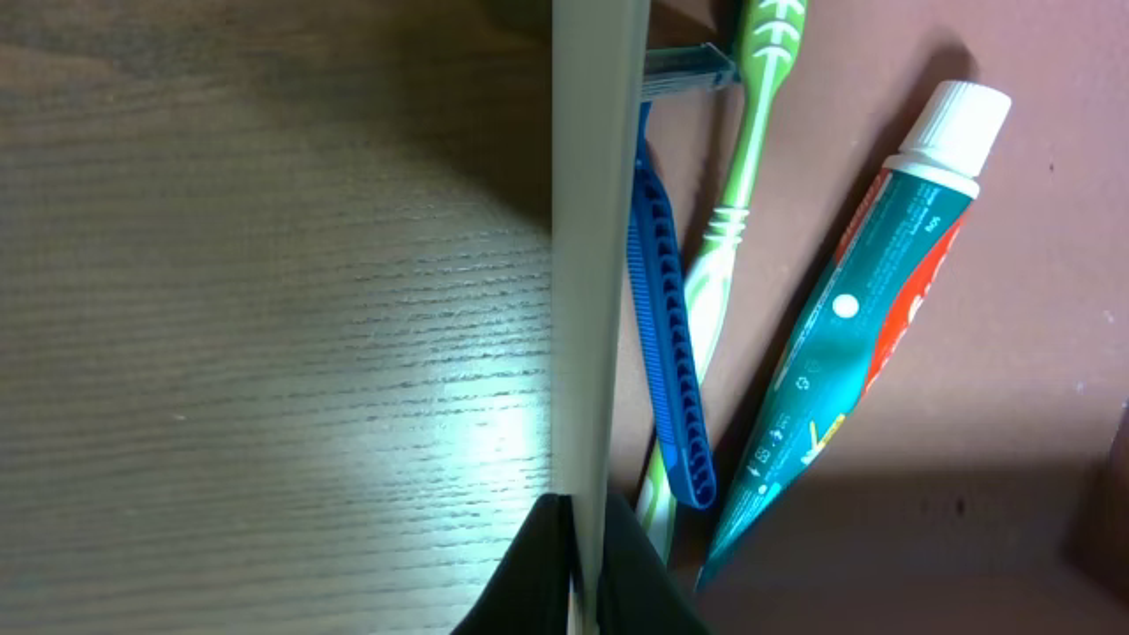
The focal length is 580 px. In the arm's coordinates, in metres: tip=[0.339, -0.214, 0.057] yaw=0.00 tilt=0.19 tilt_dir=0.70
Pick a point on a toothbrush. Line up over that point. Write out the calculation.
Toothbrush: at (715, 261)
Spot straight below the gripper: (531, 361)
Gap right in the picture ≈ 0.043 m
Gap up in the picture ≈ 0.031 m
Picture right, in the arm's axes = (cos(yaw), sin(yaw)) = (cos(0.00), sin(0.00)) = (1.000, 0.000)
Picture up, in the arm's axes = (-sin(yaw), cos(yaw)) = (0.000, 1.000)
Move = gap right × picture right + gap up × picture up = 0.043 × (1.000, 0.000) + 0.031 × (0.000, 1.000) = (0.043, 0.031) m
New position = tip + move = (0.339, -0.214) + (0.043, 0.031) = (0.382, -0.183) m
Length of the move = √(0.043² + 0.031²) = 0.053 m
Lined up to begin with (within 0.02 m)? 0.053 ≥ 0.02, so no
